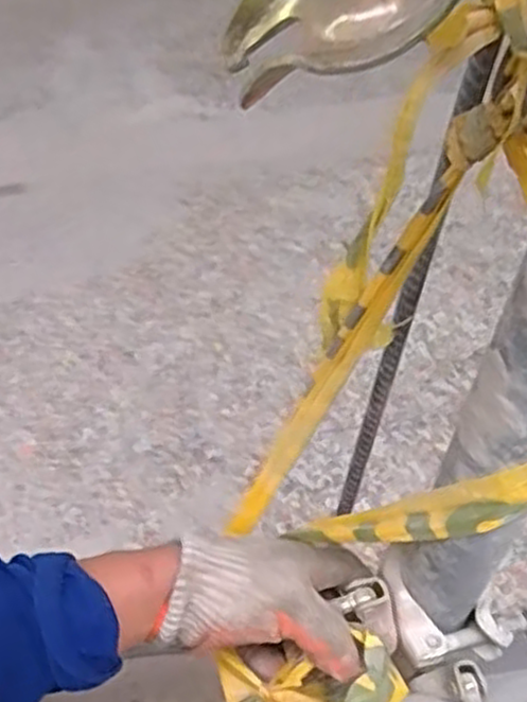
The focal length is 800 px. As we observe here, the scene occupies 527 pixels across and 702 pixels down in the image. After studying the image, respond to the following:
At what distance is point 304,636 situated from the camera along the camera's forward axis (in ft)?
1.41

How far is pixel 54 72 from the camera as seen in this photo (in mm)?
1570

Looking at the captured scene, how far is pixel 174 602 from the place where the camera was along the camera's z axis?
0.43 m

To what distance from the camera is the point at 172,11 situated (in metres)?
1.80

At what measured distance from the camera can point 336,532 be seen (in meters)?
0.46

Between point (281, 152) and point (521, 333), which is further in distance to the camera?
point (281, 152)

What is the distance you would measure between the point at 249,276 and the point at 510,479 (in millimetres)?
870

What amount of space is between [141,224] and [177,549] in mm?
931

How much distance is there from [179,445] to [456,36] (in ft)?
2.45

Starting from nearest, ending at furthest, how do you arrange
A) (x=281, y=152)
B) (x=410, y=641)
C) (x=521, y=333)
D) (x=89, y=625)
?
(x=521, y=333) < (x=89, y=625) < (x=410, y=641) < (x=281, y=152)

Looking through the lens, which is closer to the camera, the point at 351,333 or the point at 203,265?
the point at 351,333

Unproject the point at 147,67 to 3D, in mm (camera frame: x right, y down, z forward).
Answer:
(-228, -534, 1599)

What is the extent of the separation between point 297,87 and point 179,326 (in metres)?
0.51

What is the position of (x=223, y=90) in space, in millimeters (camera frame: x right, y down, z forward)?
(-77, -440, 1454)

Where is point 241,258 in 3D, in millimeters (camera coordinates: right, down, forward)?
(-38, -135, 1241)

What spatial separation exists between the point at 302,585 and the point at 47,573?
0.463ft

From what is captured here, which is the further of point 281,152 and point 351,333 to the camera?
point 281,152

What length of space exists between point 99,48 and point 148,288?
0.73 meters

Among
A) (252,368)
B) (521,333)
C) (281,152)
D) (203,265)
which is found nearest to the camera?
(521,333)

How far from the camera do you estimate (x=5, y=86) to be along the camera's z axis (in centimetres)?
152.0

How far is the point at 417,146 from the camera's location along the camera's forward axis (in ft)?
4.59

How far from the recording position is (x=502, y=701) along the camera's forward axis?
1.626 ft

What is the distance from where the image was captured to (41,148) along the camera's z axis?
4.618 ft
